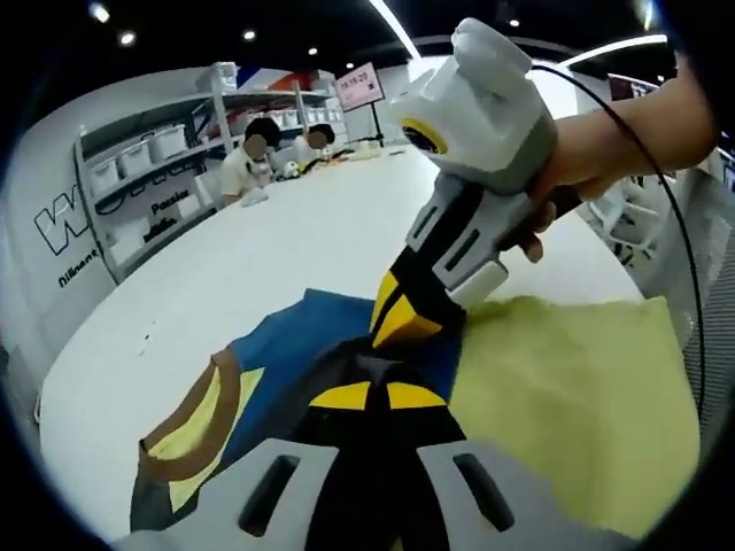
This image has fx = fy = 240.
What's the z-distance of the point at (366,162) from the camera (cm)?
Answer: 106.8
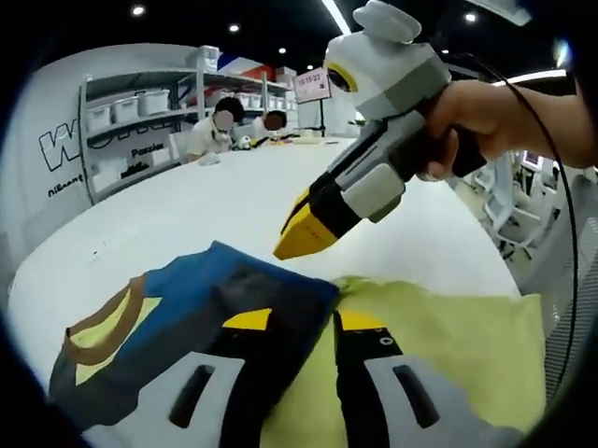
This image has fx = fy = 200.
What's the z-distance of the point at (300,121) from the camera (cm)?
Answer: 446.4
